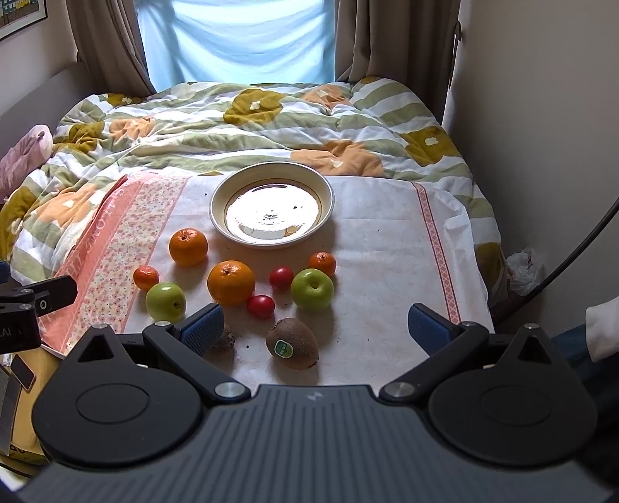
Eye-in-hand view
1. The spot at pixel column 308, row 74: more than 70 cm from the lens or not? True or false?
true
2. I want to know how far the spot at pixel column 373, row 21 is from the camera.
I'd say 98.4 cm.
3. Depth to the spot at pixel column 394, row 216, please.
Depth: 47.5 cm.
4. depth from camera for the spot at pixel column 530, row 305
Around 71.2 cm.
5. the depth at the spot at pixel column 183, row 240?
It's about 37.9 cm away.
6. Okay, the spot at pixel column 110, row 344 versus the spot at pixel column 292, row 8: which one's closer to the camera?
It's the spot at pixel column 110, row 344.
